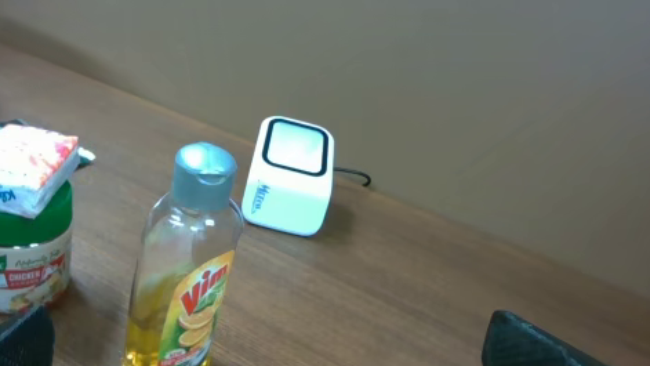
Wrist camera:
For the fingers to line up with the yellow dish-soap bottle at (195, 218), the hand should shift 3.8 cm left.
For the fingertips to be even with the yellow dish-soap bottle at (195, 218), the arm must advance 12.3 cm.
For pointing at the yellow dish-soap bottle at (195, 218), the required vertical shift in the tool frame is down.
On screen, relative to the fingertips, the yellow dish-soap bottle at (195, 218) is higher.
